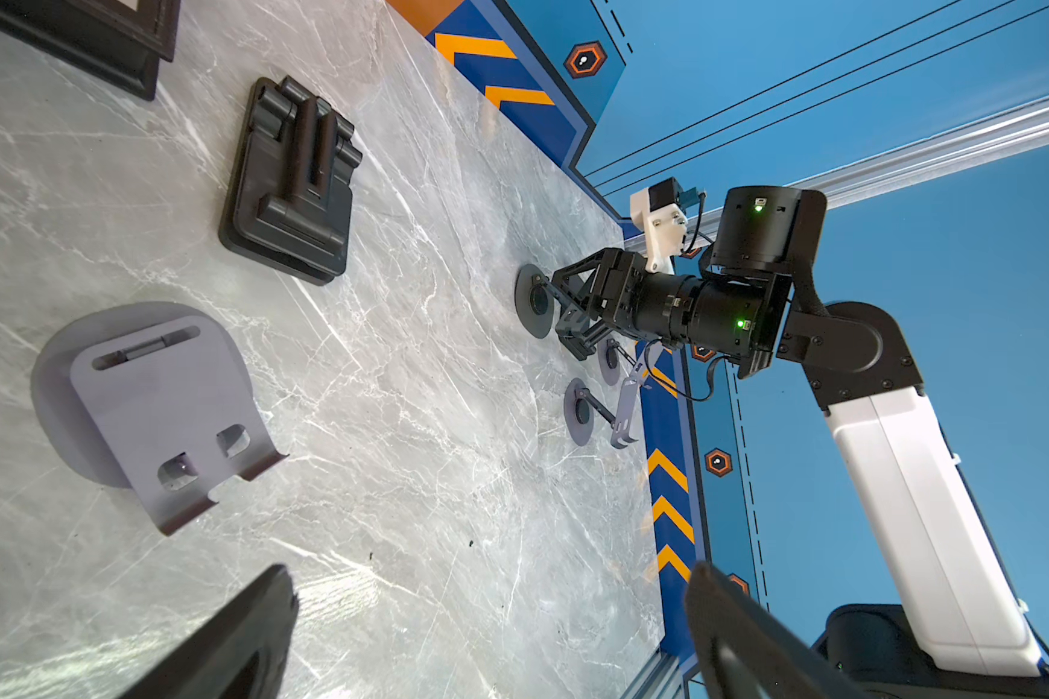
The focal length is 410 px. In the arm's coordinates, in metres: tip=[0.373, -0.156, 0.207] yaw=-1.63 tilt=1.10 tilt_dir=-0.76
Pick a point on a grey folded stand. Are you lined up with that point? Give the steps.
Grey folded stand: pixel (158, 412)
Where the gripper would land, going straight down: (197, 528)
Gap right in the image ≈ -0.030 m
Gap up in the image ≈ 0.050 m
Image right, in the arm's axes = (cos(yaw), sin(yaw)) = (cos(-1.63), sin(-1.63)) = (-0.059, -0.998)
Image up, in the arm's axes = (-sin(yaw), cos(yaw)) = (0.998, -0.059)
Move = gap right * image right + gap up * image up = -0.030 * (-0.059, -0.998) + 0.050 * (0.998, -0.059) = (0.052, 0.027) m
New position = tip + move = (0.373, -0.156) + (0.052, 0.027) = (0.425, -0.129) m
Distance to move = sqrt(0.052^2 + 0.027^2) = 0.059 m
Lined up (within 0.02 m)? 0.059 >= 0.02, so no
